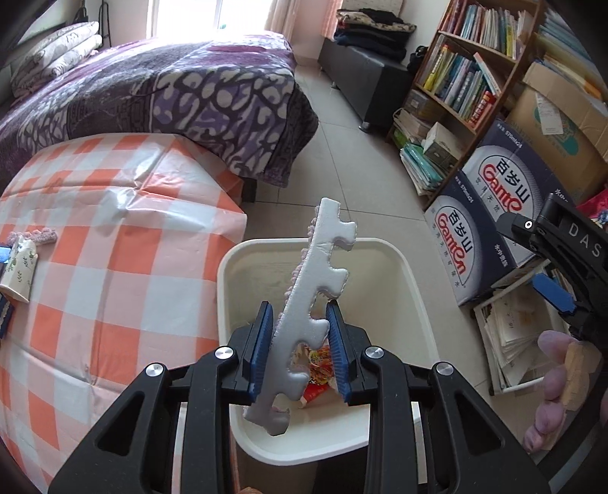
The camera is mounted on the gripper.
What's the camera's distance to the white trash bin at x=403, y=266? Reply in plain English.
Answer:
The white trash bin at x=403, y=266 is at a depth of 27.4 centimetres.
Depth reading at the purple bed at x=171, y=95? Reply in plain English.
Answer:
From the look of it, the purple bed at x=171, y=95 is 32.4 centimetres from the camera.
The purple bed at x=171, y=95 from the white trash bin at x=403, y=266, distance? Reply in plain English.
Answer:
Measured point to point, the purple bed at x=171, y=95 and the white trash bin at x=403, y=266 are 49.5 centimetres apart.
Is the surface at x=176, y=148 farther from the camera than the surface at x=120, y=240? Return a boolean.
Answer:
true
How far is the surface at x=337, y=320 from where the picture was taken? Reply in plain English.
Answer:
From the lens, the surface at x=337, y=320 is about 10.2 centimetres away.
